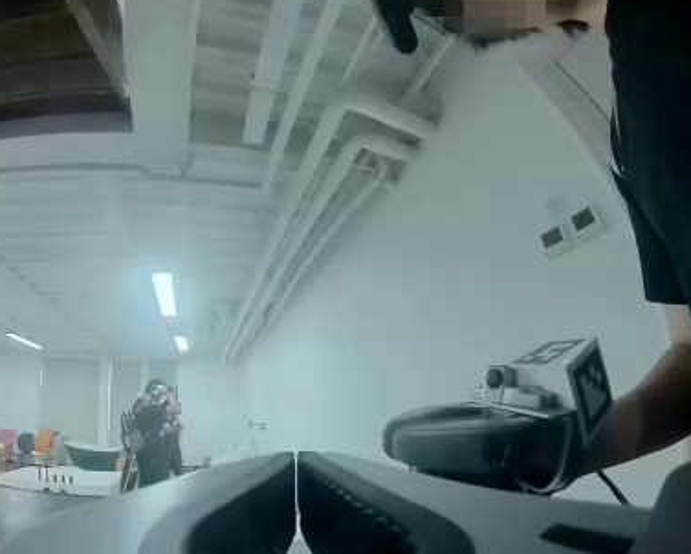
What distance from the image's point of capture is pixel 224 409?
428.4 cm

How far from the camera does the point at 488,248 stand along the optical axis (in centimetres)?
111.7

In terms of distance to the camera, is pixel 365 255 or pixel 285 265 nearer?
pixel 365 255

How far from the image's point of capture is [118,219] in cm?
160.2

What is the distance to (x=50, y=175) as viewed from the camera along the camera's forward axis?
120.2 cm

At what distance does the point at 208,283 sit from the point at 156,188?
5.102 feet

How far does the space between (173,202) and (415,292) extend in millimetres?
1796

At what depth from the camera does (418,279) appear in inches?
57.49

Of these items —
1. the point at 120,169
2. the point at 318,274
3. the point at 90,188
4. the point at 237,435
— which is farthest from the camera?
the point at 237,435

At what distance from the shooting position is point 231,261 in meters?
2.701

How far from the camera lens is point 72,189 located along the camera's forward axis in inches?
54.30

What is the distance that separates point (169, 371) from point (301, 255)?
12.360 ft

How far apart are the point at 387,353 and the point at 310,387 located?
3.864ft

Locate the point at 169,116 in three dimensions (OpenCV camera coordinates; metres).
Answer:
(-0.762, -0.779, 1.052)

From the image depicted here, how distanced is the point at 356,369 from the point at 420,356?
2.006 feet

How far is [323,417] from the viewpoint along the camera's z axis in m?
2.196

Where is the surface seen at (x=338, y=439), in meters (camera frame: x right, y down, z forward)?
(-0.019, 1.268, 1.948)

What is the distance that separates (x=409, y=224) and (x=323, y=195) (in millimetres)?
533

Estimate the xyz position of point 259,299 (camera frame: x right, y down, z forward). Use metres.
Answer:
(-0.949, 0.242, 2.953)

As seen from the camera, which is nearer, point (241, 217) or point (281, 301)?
point (241, 217)

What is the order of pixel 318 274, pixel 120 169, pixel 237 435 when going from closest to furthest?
pixel 120 169 → pixel 318 274 → pixel 237 435

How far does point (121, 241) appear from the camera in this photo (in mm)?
1760

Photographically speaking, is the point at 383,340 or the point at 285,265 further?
the point at 285,265
